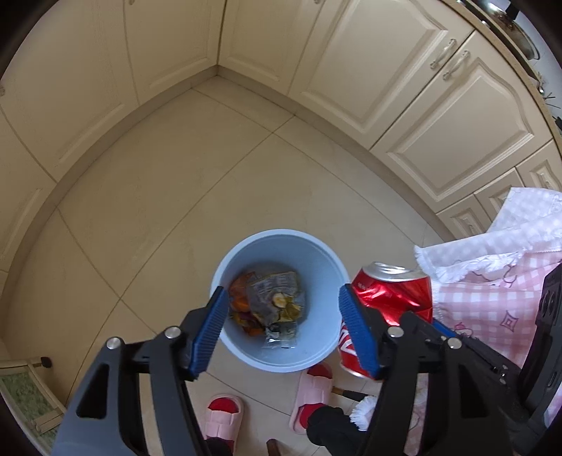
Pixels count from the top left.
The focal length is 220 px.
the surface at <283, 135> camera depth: 79.2 cm
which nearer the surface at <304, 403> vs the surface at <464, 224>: The surface at <304, 403>
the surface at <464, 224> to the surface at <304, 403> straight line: 91.5 cm
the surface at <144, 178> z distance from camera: 59.8 cm
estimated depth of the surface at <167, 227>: 57.2 cm
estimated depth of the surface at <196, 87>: 79.0 cm
